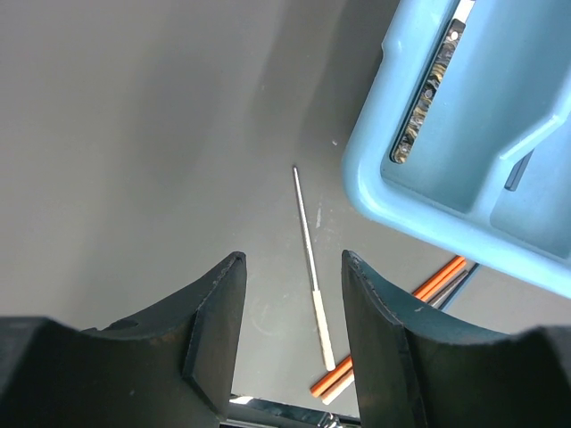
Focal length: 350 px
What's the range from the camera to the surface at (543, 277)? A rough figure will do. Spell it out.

twenty-four centimetres

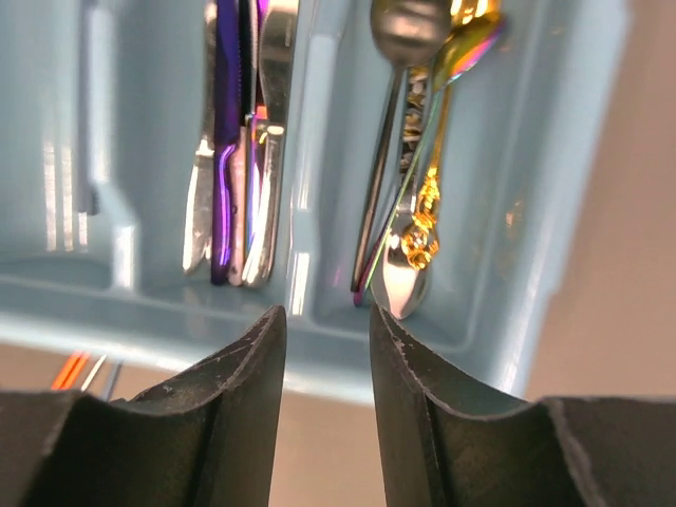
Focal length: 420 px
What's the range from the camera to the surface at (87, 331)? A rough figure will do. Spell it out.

twenty-five centimetres

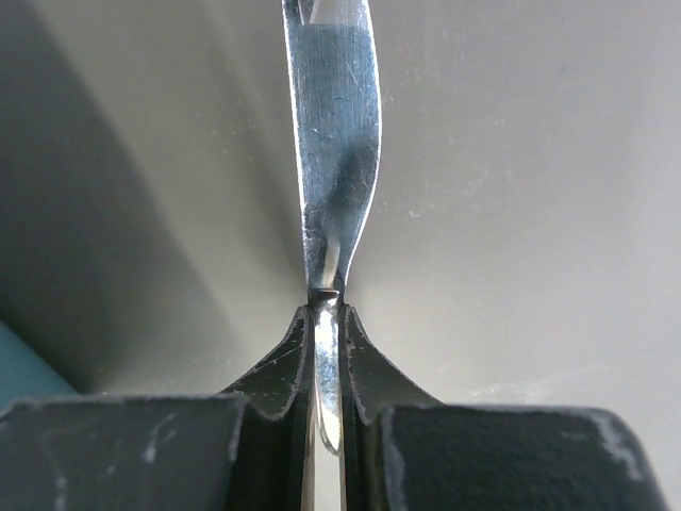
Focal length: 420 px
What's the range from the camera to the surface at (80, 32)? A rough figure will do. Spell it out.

eleven centimetres

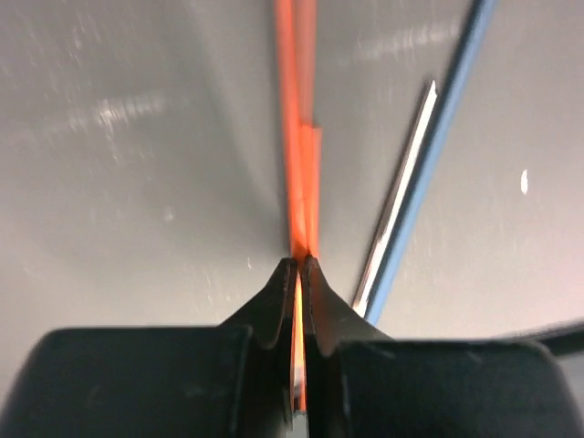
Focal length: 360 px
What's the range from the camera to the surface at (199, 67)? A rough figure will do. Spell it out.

ten centimetres

